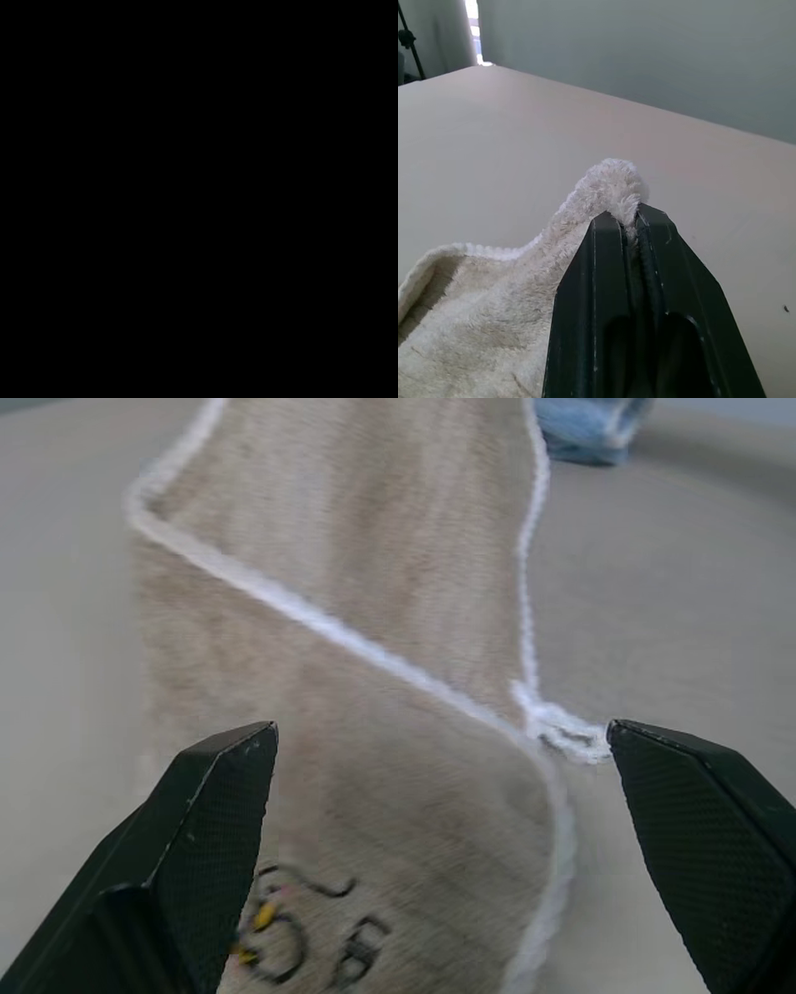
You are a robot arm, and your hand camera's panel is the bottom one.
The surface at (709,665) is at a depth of 212 mm.
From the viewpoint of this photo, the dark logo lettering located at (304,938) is 122 mm away.
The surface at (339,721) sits 152 mm from the camera.
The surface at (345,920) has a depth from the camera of 125 mm.
